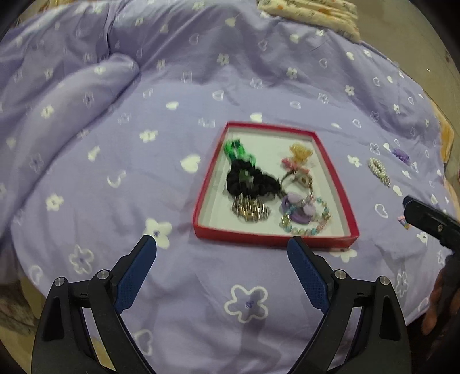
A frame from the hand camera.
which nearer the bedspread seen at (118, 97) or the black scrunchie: black scrunchie
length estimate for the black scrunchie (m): 0.076
